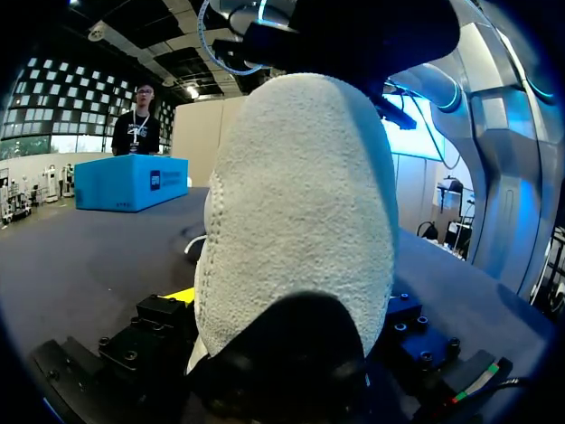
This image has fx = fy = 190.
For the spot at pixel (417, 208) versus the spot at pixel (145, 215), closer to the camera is the spot at pixel (145, 215).
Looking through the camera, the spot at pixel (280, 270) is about 48 mm away.
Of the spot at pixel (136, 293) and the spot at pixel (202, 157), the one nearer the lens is the spot at pixel (136, 293).
